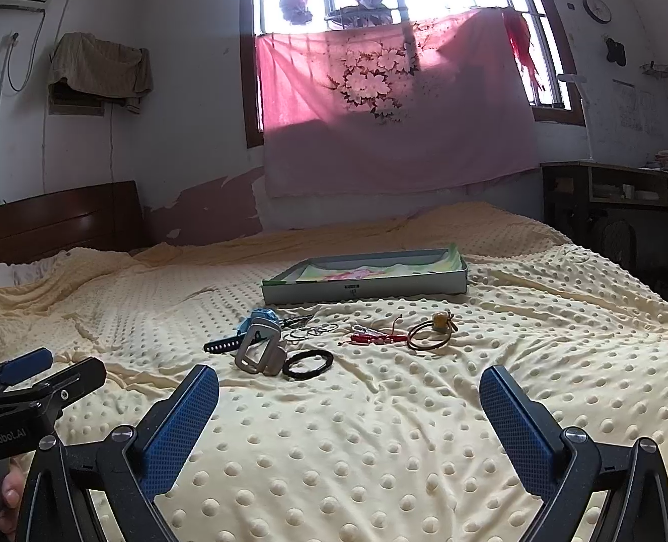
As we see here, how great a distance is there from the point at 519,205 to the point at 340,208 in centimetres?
87.0

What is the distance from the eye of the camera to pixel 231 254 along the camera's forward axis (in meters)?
1.403

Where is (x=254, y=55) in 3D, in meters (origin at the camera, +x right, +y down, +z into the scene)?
(-0.448, -1.186, 1.363)

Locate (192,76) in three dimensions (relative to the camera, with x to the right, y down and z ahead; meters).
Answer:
(-0.869, -1.179, 1.461)

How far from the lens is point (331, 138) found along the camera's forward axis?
139.4 centimetres

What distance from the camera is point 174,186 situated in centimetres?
168.4

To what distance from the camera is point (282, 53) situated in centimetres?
134.6

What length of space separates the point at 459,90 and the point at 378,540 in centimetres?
155.4

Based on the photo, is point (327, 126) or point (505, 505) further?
point (327, 126)

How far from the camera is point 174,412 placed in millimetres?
77

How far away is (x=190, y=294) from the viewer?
678 mm

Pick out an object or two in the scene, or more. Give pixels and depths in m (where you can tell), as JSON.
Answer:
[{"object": "label", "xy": [352, 286], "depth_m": 0.487}, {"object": "thin rings", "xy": [311, 333]}, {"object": "grey buckle", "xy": [260, 350]}]

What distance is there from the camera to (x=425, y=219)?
118.9cm

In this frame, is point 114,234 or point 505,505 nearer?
point 505,505

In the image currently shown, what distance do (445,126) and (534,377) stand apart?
4.320ft

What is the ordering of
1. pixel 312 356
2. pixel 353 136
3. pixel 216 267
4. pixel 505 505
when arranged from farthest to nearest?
1. pixel 353 136
2. pixel 216 267
3. pixel 312 356
4. pixel 505 505

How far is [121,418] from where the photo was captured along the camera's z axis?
229 mm

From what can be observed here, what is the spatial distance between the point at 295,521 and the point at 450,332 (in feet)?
0.838
